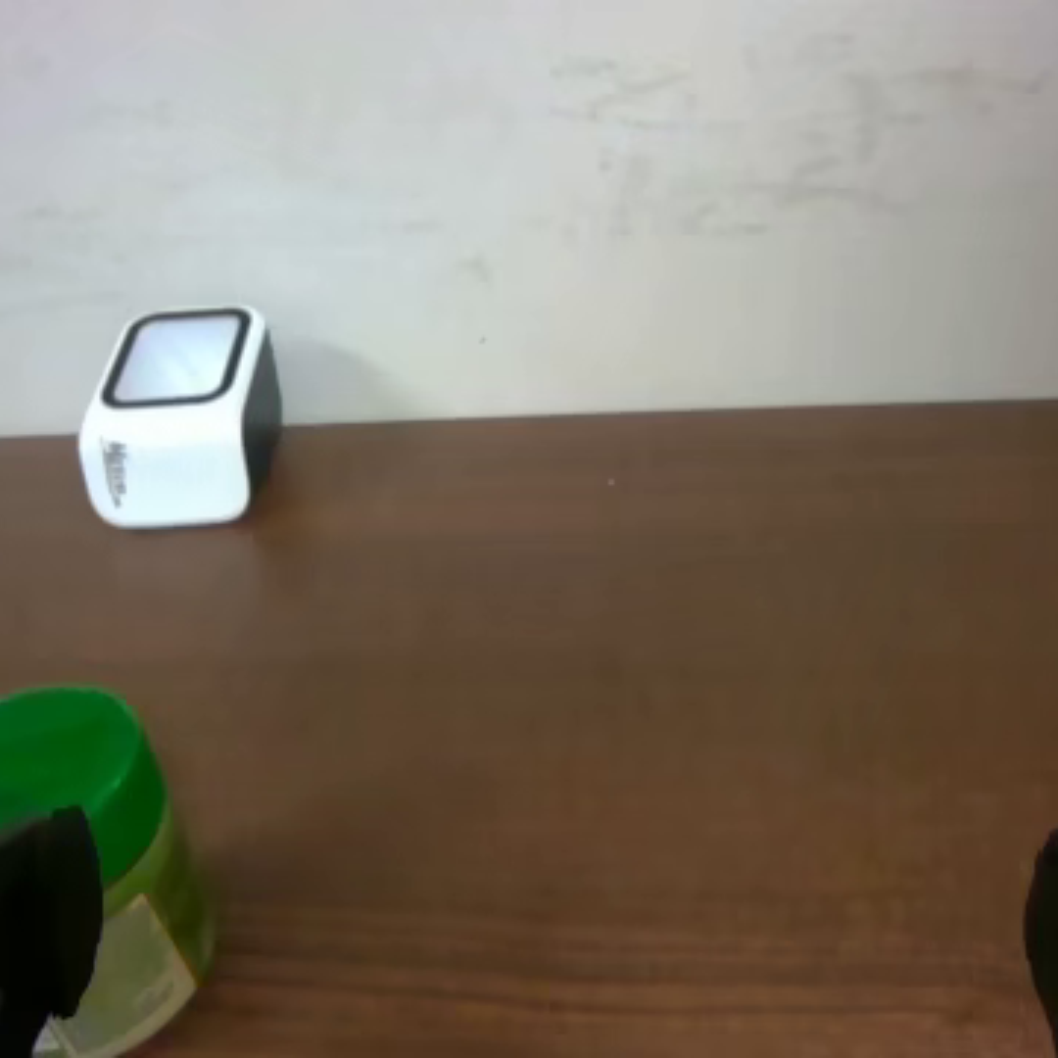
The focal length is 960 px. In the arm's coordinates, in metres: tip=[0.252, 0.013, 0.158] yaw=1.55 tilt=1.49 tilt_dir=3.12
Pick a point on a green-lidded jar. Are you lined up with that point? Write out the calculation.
Green-lidded jar: pixel (36, 753)
Going straight down, the gripper lands: below the image
Gap right in the image ≈ -0.138 m
Gap up in the image ≈ 0.118 m
Image right, in the arm's axes = (cos(yaw), sin(yaw)) = (cos(1.55), sin(1.55)) = (0.021, 1.000)
Image up, in the arm's axes = (-sin(yaw), cos(yaw)) = (-1.000, 0.021)
Move = gap right · image right + gap up · image up = -0.138 · (0.021, 1.000) + 0.118 · (-1.000, 0.021) = (-0.121, -0.136) m
Goal = tip + move = (0.252, 0.013) + (-0.121, -0.136) = (0.131, -0.123) m
Length of the move = √((-0.121)² + (-0.136)²) = 0.182 m
Lined up (within 0.02 m)? 0.182 ≥ 0.02, so no
